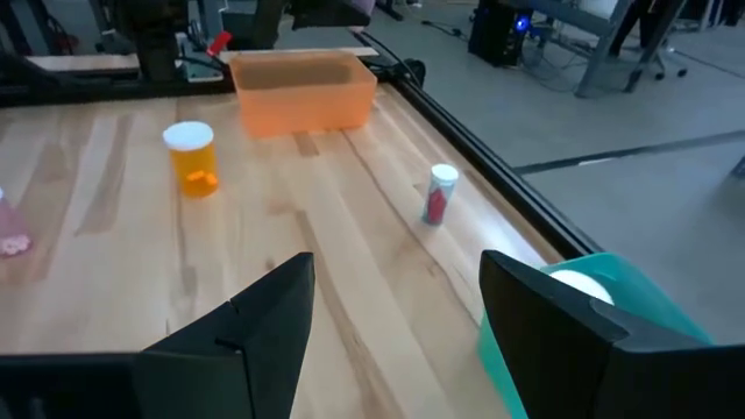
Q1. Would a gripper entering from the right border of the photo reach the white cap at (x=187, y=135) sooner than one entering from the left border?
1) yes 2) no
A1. 2

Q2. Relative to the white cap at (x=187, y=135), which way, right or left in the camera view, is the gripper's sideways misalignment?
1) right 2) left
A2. 1

